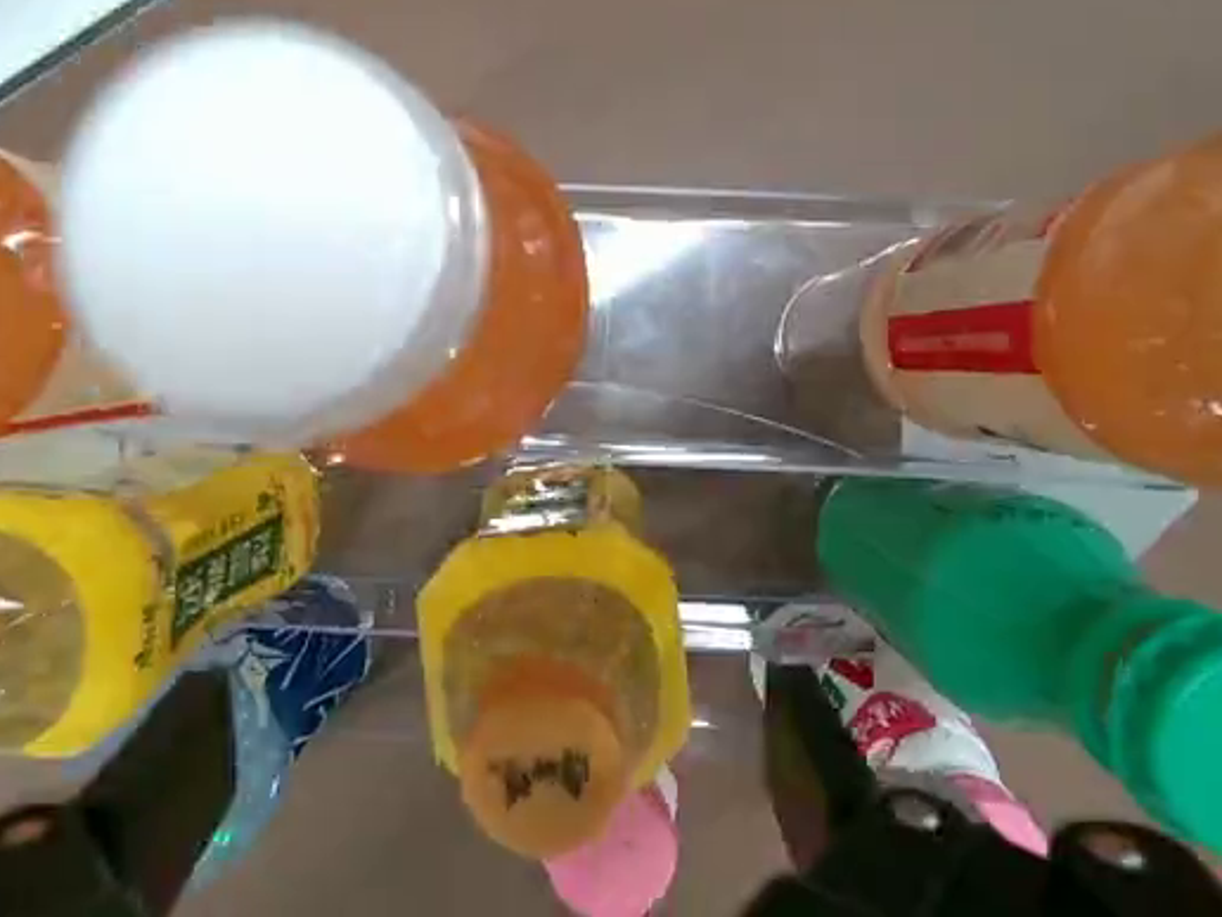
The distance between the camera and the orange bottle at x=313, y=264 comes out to 8.2 cm.
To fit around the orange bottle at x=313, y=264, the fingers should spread 3.6 cm.
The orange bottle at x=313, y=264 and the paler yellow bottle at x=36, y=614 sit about 15.1 cm from each other.
